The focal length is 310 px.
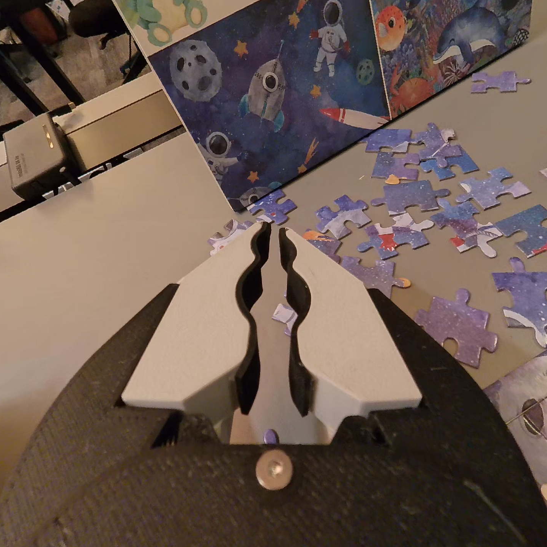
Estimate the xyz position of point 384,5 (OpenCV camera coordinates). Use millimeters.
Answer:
(77, -185, 202)

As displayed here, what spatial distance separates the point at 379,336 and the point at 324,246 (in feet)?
0.425

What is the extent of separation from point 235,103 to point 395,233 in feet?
0.440

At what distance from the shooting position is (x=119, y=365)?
0.073 m

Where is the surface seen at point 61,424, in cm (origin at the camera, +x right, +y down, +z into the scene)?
(-4.1, 2.9, 6.2)

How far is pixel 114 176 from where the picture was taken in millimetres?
304

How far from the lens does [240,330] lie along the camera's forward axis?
82 millimetres

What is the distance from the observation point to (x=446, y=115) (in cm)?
23.9

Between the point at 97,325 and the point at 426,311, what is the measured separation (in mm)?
212

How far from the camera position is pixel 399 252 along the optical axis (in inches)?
7.49

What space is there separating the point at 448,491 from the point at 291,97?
22.4 centimetres

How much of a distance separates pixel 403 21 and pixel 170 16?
0.536 ft

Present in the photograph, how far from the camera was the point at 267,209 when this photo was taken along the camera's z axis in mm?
232

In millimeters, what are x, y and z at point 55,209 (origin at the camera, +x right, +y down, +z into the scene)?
(-210, -63, 299)

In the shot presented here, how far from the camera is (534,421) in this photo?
5.27 inches

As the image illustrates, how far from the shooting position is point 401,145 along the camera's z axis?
9.13 inches

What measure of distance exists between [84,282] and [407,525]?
10.12 inches

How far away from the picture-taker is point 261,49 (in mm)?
188
